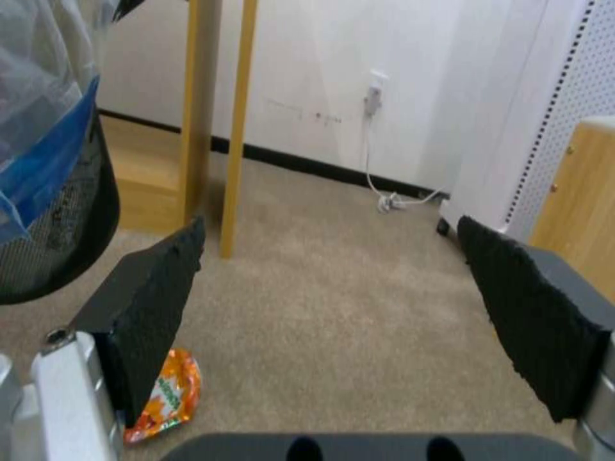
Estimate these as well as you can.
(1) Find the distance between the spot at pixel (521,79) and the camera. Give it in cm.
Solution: It's about 92.6cm away.
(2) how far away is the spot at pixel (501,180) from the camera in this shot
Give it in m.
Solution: Its depth is about 0.954m.
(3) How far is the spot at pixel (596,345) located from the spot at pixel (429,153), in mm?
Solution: They're about 1516mm apart.
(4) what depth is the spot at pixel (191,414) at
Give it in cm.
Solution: It's 40.6cm away.
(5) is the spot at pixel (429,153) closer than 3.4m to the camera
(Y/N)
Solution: Y
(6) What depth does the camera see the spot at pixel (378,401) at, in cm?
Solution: Somewhere near 52.7cm.
